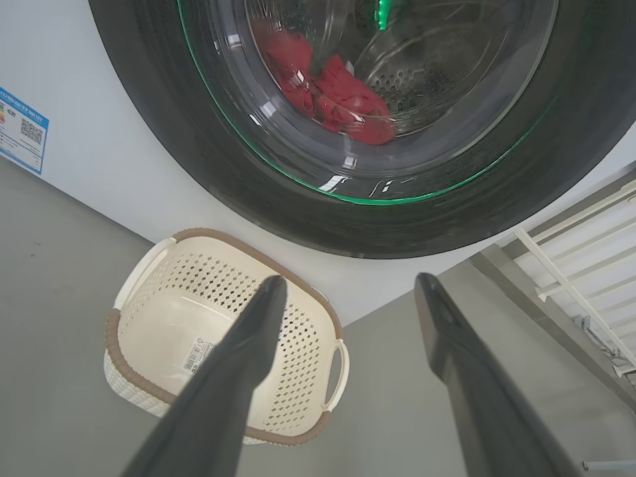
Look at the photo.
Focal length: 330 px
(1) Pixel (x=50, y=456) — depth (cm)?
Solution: About 36.9 cm.
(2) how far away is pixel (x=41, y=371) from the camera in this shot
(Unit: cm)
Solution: Roughly 40.5 cm from the viewpoint.
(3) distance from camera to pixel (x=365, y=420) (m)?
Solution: Approximately 0.668 m.
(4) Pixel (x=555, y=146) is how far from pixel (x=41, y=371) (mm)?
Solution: 638 mm or so.
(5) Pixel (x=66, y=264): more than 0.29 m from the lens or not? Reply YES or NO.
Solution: YES.
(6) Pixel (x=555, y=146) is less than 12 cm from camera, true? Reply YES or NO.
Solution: NO.
